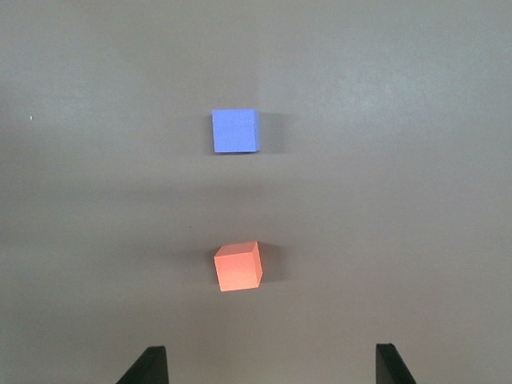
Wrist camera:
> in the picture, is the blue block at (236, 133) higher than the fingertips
yes
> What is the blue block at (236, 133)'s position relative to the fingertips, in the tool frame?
left 7.0 centimetres, then up 14.5 centimetres, then forward 36.6 centimetres
